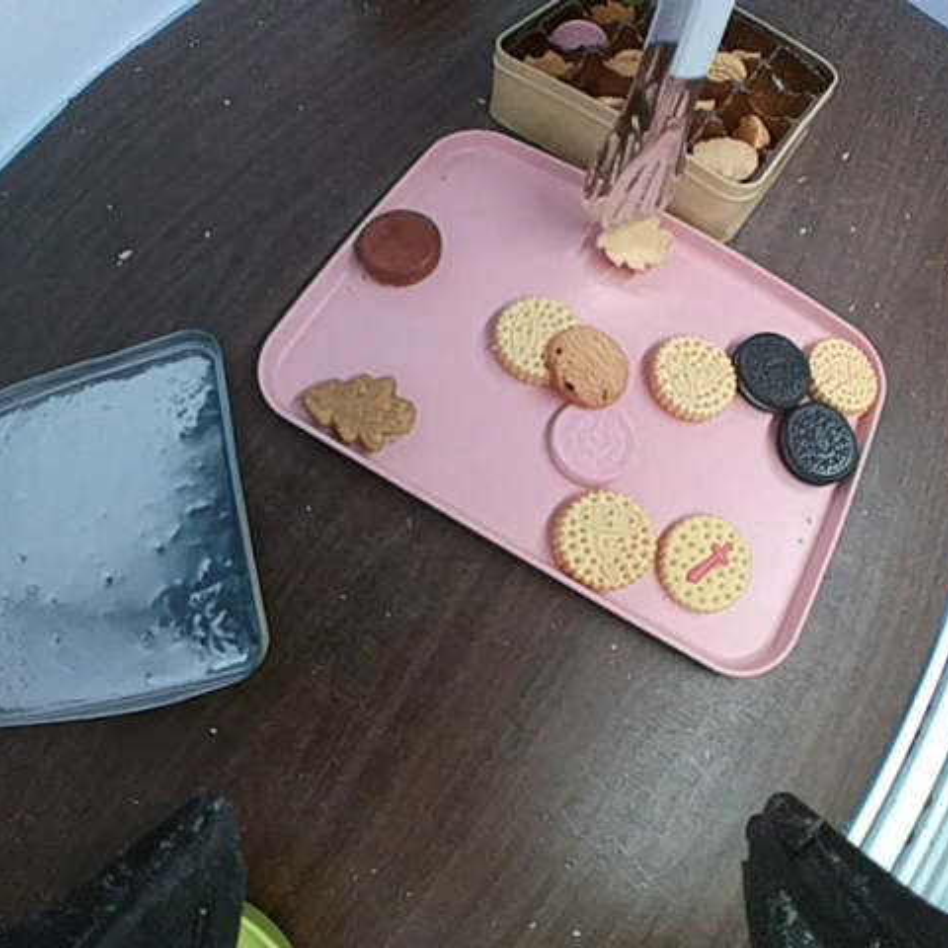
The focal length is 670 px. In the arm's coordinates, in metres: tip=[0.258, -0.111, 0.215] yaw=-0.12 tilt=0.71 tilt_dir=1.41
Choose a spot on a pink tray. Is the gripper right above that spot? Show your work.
Pink tray: at (502, 202)
Where the gripper would land: (479, 738)
Gap right in the image ~ 0.012 m
Gap up in the image ~ 0.293 m
Image right, in the arm's axes = (cos(yaw), sin(yaw)) = (cos(-0.12), sin(-0.12)) = (0.993, -0.120)
Image up, in the arm's axes = (-sin(yaw), cos(yaw)) = (0.120, 0.993)
Move = gap right * image right + gap up * image up = 0.012 * (0.993, -0.120) + 0.293 * (0.120, 0.993) = (0.047, 0.290) m
Goal = tip + move = (0.258, -0.111) + (0.047, 0.290) = (0.305, 0.179) m
Distance to move = sqrt(0.047**2 + 0.290**2) = 0.294 m
Lined up (within 0.02 m)? 0.294 >= 0.02, so no
